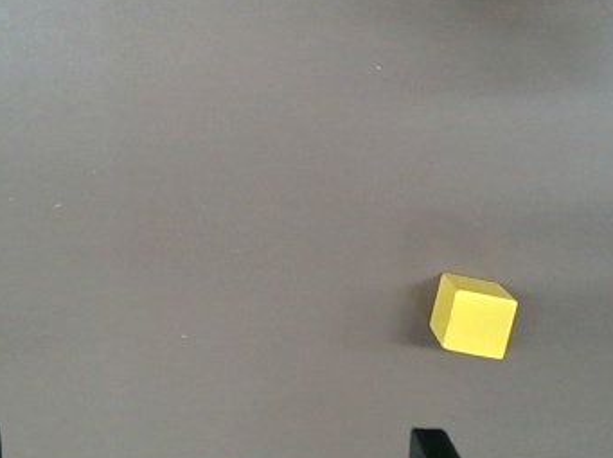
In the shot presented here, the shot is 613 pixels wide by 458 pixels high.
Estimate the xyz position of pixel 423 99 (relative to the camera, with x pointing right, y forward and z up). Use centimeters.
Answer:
(9.2, 55.5, 10.3)

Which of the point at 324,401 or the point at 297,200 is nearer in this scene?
the point at 297,200

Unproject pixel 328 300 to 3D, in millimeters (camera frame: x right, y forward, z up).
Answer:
(17, 588, -59)

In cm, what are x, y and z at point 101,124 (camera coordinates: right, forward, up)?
(-16.5, 54.8, 8.4)

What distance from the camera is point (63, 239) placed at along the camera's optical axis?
0.57 meters

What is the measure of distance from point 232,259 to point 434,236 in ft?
0.55

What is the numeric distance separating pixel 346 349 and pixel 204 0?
309 millimetres

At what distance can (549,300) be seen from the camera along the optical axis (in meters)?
0.60

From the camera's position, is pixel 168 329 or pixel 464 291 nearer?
pixel 464 291

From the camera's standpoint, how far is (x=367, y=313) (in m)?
0.59

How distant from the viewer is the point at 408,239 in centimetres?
58.0

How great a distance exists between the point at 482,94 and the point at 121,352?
36.7cm

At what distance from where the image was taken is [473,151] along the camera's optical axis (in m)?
0.57

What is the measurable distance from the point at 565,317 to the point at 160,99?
14.95 inches

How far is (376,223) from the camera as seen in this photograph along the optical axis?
0.58 m

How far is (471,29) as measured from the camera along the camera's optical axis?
54.5 cm

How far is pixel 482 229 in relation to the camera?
22.86 inches

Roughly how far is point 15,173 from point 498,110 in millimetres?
394

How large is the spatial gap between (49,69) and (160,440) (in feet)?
1.08

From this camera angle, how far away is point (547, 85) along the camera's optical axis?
55.7 cm

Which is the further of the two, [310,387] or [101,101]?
[310,387]
